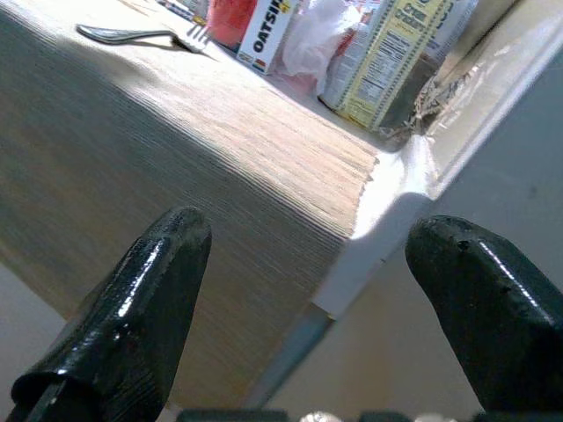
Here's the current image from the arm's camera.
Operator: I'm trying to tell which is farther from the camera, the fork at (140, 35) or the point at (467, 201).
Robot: the fork at (140, 35)
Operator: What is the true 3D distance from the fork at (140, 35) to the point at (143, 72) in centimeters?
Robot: ~8.5cm
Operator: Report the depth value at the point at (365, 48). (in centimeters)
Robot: ~44.7cm
